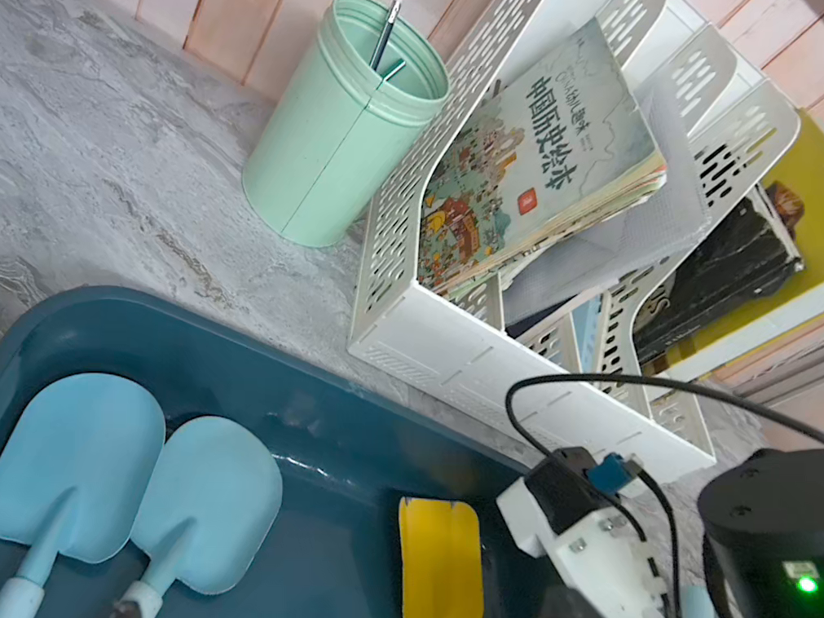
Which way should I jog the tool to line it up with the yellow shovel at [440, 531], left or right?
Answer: right
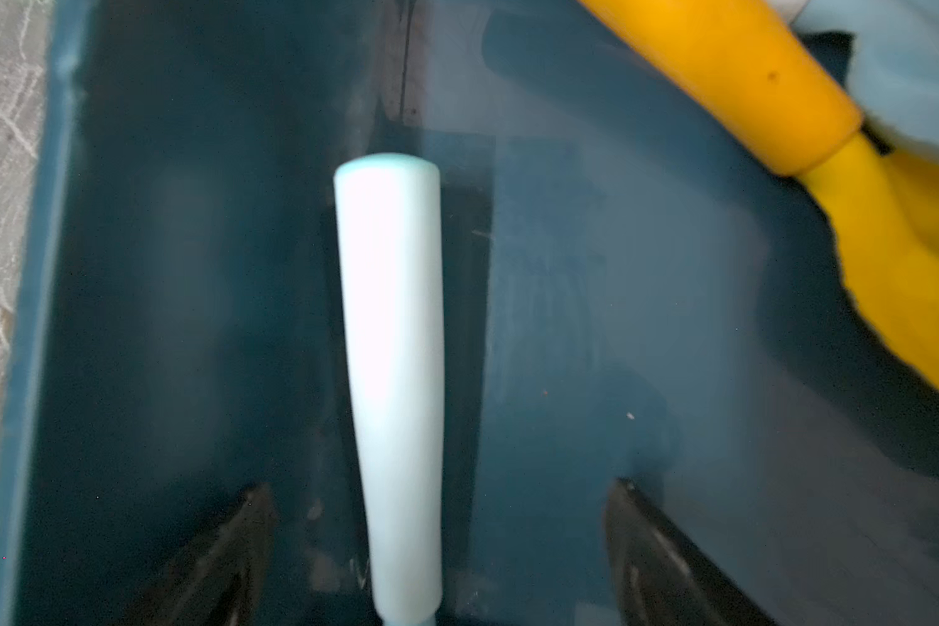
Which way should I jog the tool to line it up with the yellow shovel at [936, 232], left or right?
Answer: right
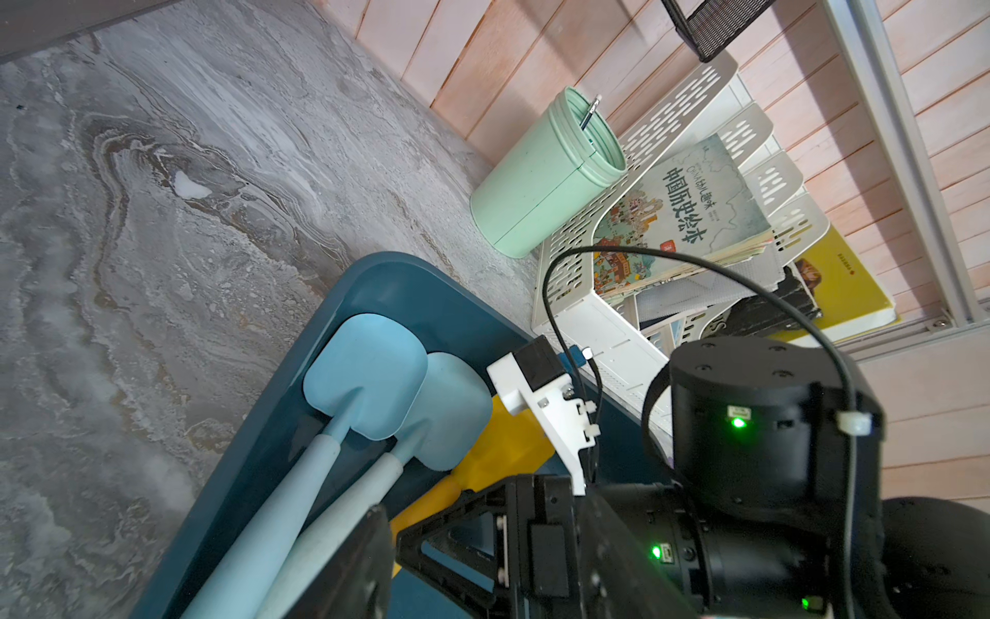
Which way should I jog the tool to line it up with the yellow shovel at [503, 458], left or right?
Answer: right
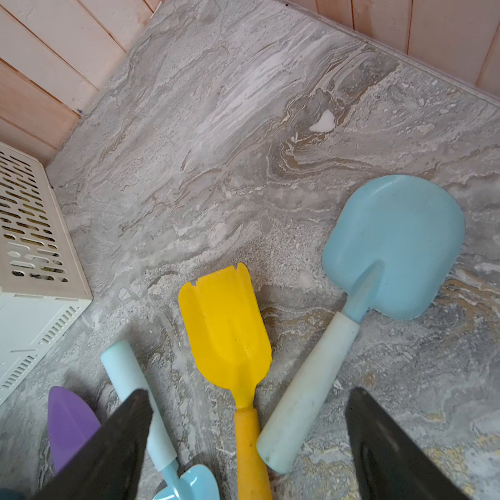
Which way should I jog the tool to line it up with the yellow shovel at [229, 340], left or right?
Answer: left
